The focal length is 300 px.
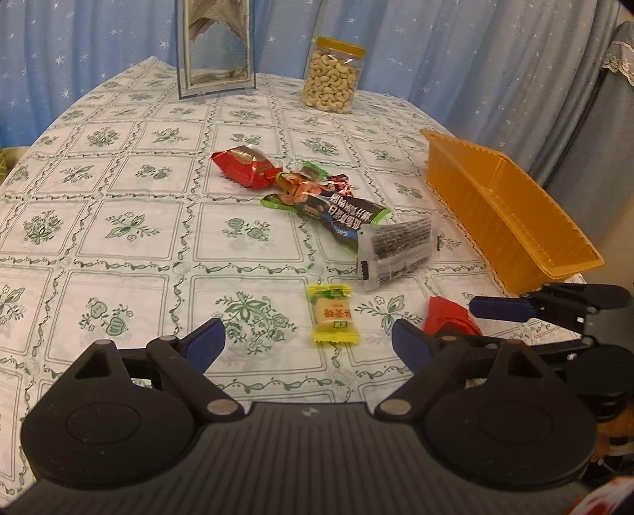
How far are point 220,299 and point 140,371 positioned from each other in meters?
0.109

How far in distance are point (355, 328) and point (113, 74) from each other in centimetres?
89.0

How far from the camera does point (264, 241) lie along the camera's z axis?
23.8 centimetres

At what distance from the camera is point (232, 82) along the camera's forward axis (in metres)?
0.460

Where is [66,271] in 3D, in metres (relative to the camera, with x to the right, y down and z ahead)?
(-0.183, 0.016, 0.167)

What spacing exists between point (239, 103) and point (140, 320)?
40.0 centimetres

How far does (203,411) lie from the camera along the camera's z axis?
0.058 meters

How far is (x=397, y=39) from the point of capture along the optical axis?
0.667m

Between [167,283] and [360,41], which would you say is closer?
[167,283]

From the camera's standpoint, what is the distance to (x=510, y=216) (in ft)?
1.296

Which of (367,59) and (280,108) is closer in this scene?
(280,108)

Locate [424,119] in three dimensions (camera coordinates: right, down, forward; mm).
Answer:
(287, -328, 647)

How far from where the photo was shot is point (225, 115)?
396 mm

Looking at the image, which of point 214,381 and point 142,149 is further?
point 142,149

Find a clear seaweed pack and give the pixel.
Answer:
(396, 248)

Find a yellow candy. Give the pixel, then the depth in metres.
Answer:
(333,315), 0.194 metres

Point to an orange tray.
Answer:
[511, 222]

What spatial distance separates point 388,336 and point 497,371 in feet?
0.446

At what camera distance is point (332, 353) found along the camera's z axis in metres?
0.181

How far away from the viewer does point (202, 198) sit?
0.849ft
